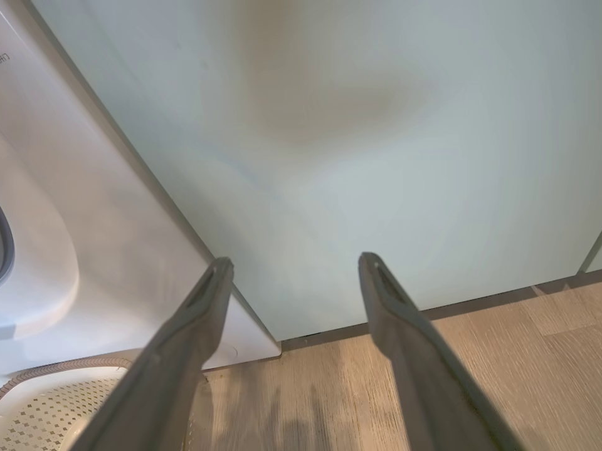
[request] Under 0.4 m from the camera, the spot at pixel x=539, y=19? Reply YES or NO.
[reply] YES
[request] Under 0.7 m from the camera, the spot at pixel x=536, y=267? Reply YES or NO.
[reply] YES
[request] Under 0.4 m from the camera, the spot at pixel x=276, y=146? Reply YES or NO.
[reply] YES
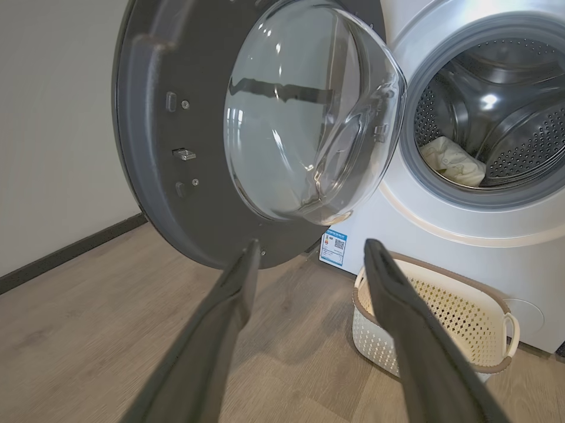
[request] Under 0.93 m from the camera, the spot at pixel x=464, y=197? Reply YES or NO.
[reply] YES
[request] Under 0.3 m from the camera, the spot at pixel x=13, y=16? Reply YES or NO.
[reply] NO
[request] Under 2 m from the camera, the spot at pixel x=350, y=252? Reply YES or NO.
[reply] YES
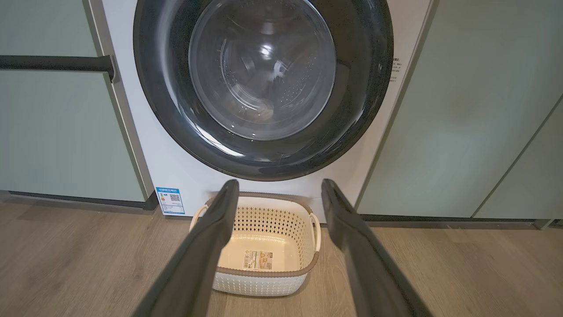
[request] Under 0.3 m from the camera, the spot at pixel x=472, y=144? Reply YES or NO.
[reply] NO
[request] Under 0.2 m from the camera, the spot at pixel x=60, y=42? Reply YES or NO.
[reply] NO
[request] Under 0.4 m from the camera, the spot at pixel x=390, y=157? Reply YES or NO.
[reply] NO
